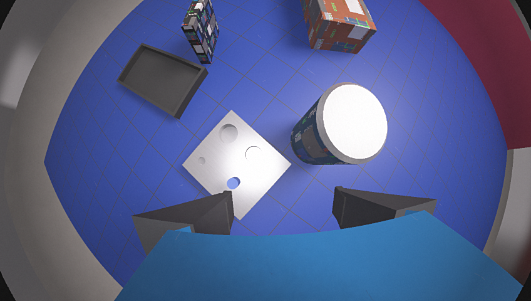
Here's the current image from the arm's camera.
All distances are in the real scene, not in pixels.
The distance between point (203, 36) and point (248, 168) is 18 cm.
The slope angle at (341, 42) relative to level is 90°.
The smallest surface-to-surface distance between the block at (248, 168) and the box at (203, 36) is 9 cm.
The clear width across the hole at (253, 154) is 2 cm.
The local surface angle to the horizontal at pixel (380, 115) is 0°.
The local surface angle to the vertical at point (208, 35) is 0°.
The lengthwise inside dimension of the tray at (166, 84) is 15 cm.
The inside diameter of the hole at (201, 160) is 1 cm.
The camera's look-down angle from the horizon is 85°.
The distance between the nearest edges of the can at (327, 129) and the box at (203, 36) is 16 cm.
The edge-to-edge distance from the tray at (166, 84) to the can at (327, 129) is 15 cm.
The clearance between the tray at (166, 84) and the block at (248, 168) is 6 cm.
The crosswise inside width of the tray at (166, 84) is 7 cm.
